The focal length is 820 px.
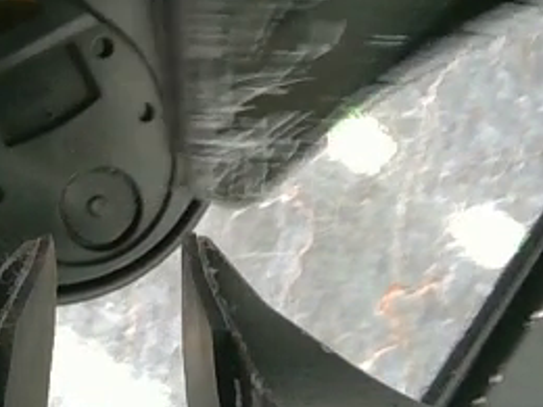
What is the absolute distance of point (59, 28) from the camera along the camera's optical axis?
0.545ft

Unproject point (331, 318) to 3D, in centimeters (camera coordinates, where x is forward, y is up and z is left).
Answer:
(33.0, -4.4, -2.2)

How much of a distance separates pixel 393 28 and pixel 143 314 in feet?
0.715

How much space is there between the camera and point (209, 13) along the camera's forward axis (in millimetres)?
87

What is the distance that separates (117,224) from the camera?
182mm

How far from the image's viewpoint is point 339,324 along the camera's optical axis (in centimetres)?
33.2

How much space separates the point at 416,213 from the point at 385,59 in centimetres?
23.9

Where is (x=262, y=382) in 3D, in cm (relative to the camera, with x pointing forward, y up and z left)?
(8.5, -1.8, 0.1)

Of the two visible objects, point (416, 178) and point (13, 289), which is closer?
point (13, 289)

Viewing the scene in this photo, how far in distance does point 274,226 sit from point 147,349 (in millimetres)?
66

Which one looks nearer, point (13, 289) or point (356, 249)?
point (13, 289)

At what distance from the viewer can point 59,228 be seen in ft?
0.574

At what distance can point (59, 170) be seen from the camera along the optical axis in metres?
0.173

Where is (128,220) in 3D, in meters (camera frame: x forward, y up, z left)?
(0.183, -0.004, 0.032)

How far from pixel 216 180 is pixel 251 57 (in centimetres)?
2.3

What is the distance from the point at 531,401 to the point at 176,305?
0.168 metres

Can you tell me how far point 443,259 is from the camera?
0.345 m

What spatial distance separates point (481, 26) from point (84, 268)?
0.108 metres

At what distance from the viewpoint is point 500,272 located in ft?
1.174

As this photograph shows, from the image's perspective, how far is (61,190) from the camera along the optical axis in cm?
17.4
